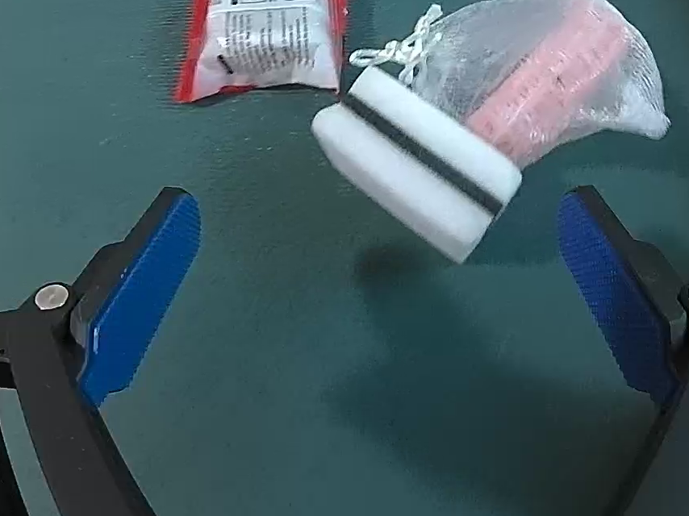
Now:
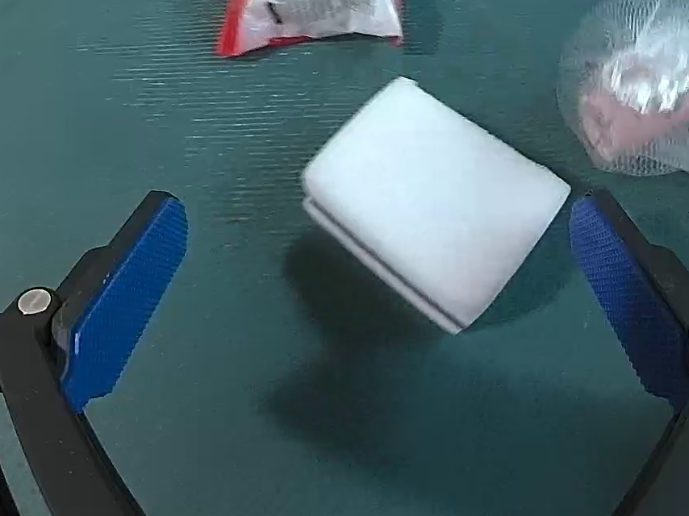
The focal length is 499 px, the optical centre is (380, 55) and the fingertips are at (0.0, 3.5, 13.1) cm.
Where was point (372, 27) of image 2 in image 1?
[313, 79]
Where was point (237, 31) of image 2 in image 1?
[193, 79]
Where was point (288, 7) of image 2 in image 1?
[237, 60]
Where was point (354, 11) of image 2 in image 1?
[297, 64]
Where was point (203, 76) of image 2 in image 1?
[163, 118]
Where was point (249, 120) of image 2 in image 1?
[205, 160]
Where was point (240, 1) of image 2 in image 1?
[196, 51]
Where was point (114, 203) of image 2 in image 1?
[87, 229]
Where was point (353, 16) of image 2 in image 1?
[296, 68]
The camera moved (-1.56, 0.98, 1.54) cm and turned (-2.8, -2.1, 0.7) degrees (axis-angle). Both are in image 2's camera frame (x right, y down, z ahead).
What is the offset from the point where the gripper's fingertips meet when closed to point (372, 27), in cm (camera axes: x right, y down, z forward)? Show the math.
Match in image 1: (313, 79)
Lens distortion: small
Without the rotation = (313, 79) rotated by (2.8, 2.1, -0.7) degrees = (332, 55)
Disparity in x = 332 − 372 = -40 px
Pixels from centre = 332 − 380 = -48 px
Depth = (focal length × move right − pixels from centre × move ahead) ÷ disparity = (499 × (-1.56) − (-48) × 1.54) ÷ (-40) = (-778.44 − (-73.92)) ÷ (-40) = -704.52 ÷ (-40) = 17.6 cm
Right of the camera = (x − centre x) × depth ÷ focal length = (372 − 380) × 17.6 ÷ 499 = -0.3 cm
Down from the camera = (y − centre y) × depth ÷ focal length = (27 − 55) × 17.6 ÷ 499 = -1.0 cm
Offset = (right, down, depth) − fingertips = (-0.3, -1.0, 17.6) − (0.0, 3.5, 13.1) = (-0.3, -4.5, 4.5) cm
Between the fingers? no
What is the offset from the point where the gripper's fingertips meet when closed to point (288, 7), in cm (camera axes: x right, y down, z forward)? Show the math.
Match in image 1: (237, 60)
Lens distortion: too large to triangulate
Estimated depth ≈ 17.2 cm
Right of the camera = (x − centre x) × depth ÷ focal length = (288 − 380) × 17.2 ÷ 499 = -3.2 cm
Down from the camera = (y − centre y) × depth ÷ focal length = (7 − 55) × 17.2 ÷ 499 = -1.7 cm
Offset = (right, down, depth) − fingertips = (-3.2, -1.7, 17.2) − (0.0, 3.5, 13.1) = (-3.2, -5.2, 4.1) cm
Between the fingers? no
